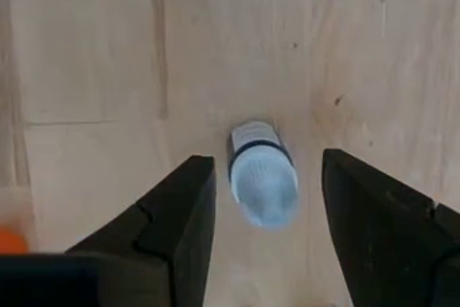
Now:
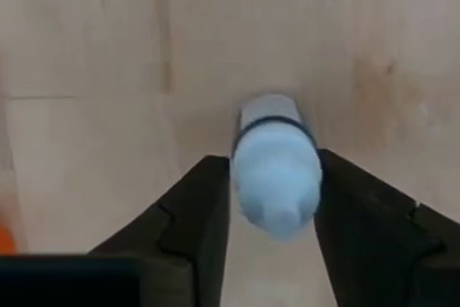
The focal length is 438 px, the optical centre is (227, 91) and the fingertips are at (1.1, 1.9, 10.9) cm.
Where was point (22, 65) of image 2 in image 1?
[41, 97]
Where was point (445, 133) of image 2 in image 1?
[380, 152]
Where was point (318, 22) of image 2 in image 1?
[284, 65]
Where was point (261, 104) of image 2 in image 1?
[247, 129]
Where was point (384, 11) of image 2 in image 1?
[333, 58]
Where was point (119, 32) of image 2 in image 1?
[124, 71]
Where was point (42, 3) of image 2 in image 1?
[60, 47]
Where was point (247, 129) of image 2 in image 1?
[240, 150]
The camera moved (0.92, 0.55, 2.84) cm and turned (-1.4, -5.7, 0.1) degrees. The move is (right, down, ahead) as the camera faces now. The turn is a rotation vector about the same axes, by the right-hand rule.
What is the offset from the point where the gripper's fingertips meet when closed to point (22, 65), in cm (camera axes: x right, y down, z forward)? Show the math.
Same point in image 1: (41, 97)
Lens distortion: small
Corrected for the turn = (41, 97) rotated by (1.4, 5.7, -0.1) degrees = (91, 87)
Parallax in x = 91 - 22 = 69 px
Pixels from centre = 91 - 227 = -136 px
Depth = (focal length · move right - pixels from centre · move ahead) / parallax = (438 · 0.92 - (-136) · 2.84) / 69 = (402.96 - (-386.24)) / 69 = 789.2 / 69 = 11.4 cm
Right of the camera = (x - centre x) · depth / focal length = (22 - 227) · 11.4 / 438 = -5.3 cm
Down from the camera = (y - centre y) · depth / focal length = (65 - 91) · 11.4 / 438 = -0.7 cm
From the fingertips = (right, down, depth) - fingertips = (-5.3, -0.7, 11.4) - (1.1, 1.9, 10.9) = (-6.4, -2.6, 0.5) cm
Would the fingertips close on that exact spot? no
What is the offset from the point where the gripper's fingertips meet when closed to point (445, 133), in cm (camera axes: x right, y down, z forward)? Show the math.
Same point in image 1: (380, 152)
Lens distortion: small
Corrected for the turn = (380, 152) rotated by (1.4, 5.7, -0.1) degrees = (430, 143)
Parallax in x = 430 - 445 = -15 px
Pixels from centre = 430 - 227 = 203 px
Depth = (focal length · move right - pixels from centre · move ahead) / parallax = (438 · 0.92 - 203 · 2.84) / (-15) = (402.96 - 576.52) / (-15) = -173.56 / (-15) = 11.6 cm
Right of the camera = (x - centre x) · depth / focal length = (445 - 227) · 11.6 / 438 = 5.8 cm
Down from the camera = (y - centre y) · depth / focal length = (133 - 91) · 11.6 / 438 = 1.1 cm
From the fingertips = (right, down, depth) - fingertips = (5.8, 1.1, 11.6) - (1.1, 1.9, 10.9) = (4.7, -0.8, 0.7) cm
Would the fingertips close on that exact spot? maybe
